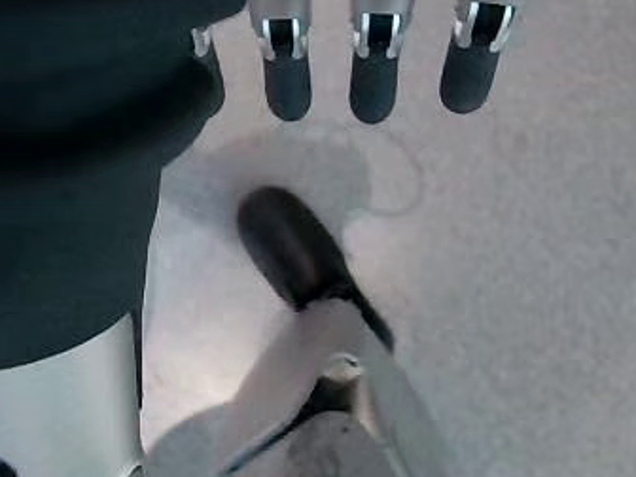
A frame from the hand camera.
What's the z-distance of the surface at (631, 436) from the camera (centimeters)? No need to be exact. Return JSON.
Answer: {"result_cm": 55}
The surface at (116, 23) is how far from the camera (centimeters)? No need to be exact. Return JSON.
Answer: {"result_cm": 6}
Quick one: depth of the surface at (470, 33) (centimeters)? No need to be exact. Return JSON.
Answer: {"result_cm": 16}
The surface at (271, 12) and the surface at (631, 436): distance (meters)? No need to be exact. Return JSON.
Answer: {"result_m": 0.54}
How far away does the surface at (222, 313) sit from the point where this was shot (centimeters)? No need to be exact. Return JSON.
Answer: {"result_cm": 57}
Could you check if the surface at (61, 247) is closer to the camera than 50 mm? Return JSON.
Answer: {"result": false}
